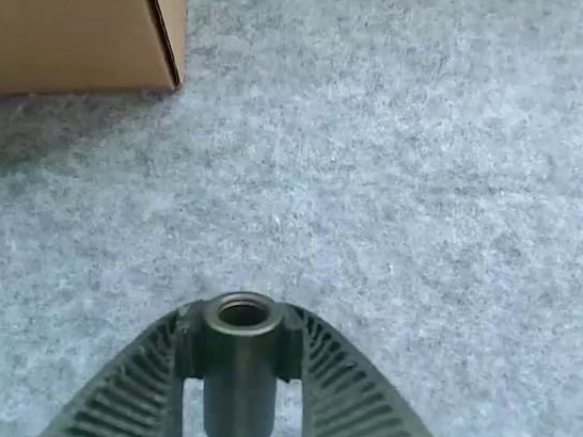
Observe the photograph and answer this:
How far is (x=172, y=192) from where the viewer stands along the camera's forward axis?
17.7 cm

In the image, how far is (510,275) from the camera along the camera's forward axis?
0.557ft

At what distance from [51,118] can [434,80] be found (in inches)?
6.01

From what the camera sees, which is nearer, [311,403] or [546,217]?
[311,403]

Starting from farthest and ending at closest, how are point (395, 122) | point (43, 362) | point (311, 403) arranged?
point (395, 122) → point (43, 362) → point (311, 403)

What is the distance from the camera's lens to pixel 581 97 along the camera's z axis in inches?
7.84

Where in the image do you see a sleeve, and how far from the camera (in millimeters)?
(238,381), 108 millimeters

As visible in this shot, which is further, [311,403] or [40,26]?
[40,26]

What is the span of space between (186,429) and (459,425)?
0.084 m

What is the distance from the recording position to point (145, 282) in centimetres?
16.4

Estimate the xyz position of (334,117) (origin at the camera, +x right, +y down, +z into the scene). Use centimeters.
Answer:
(1.7, -4.0, 19.1)

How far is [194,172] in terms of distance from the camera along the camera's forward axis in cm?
18.0

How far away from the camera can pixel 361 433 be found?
0.083 m

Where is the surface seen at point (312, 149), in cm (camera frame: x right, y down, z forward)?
(0.8, -2.6, 18.6)

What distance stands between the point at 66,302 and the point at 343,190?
10.3cm

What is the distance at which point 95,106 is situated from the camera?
0.191m

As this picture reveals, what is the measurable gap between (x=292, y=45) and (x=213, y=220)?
0.085 meters

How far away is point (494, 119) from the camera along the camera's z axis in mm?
193
